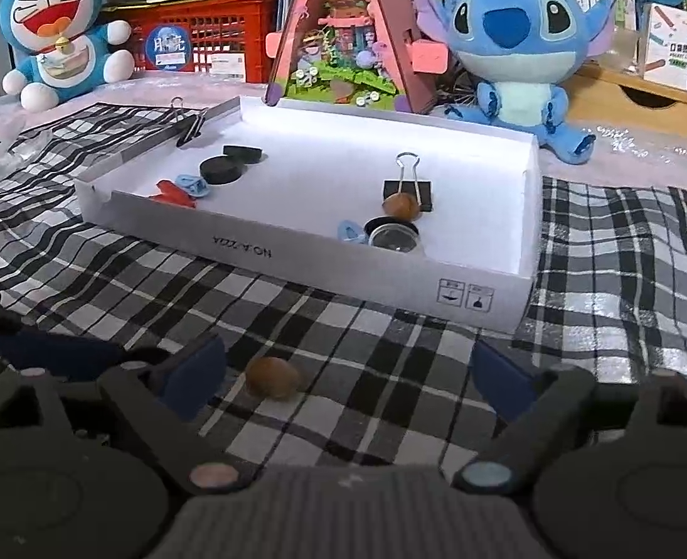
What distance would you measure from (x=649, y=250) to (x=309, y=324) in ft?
0.725

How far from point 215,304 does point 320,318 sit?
0.055 metres

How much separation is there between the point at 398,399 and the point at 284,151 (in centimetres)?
27.0

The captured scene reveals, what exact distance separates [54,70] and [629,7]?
81.3 cm

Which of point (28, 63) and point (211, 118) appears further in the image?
point (28, 63)

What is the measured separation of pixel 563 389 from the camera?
0.081 m

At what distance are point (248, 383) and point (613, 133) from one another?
18.86 inches

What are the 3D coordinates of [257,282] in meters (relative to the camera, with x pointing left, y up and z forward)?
(0.047, -0.002, 0.254)

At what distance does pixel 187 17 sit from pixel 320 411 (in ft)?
2.100

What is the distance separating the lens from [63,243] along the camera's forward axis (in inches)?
10.88

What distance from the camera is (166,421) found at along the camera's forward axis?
0.232 feet

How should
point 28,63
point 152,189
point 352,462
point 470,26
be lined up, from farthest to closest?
point 28,63 → point 470,26 → point 152,189 → point 352,462

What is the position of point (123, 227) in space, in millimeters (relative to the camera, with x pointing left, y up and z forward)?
(146, 31, 286)

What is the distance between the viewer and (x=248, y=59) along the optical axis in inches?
23.40

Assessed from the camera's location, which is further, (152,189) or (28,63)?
(28,63)

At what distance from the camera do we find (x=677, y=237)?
279 mm

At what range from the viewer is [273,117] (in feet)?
1.459

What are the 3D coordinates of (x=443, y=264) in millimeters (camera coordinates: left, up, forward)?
(-46, 6, 212)

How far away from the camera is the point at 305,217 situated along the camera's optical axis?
0.309 m

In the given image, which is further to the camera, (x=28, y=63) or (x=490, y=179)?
(x=28, y=63)

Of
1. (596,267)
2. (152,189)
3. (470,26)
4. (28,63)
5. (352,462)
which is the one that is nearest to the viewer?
(352,462)

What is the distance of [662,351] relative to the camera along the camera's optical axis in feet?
0.671

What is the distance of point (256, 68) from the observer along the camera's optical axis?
59.5 centimetres
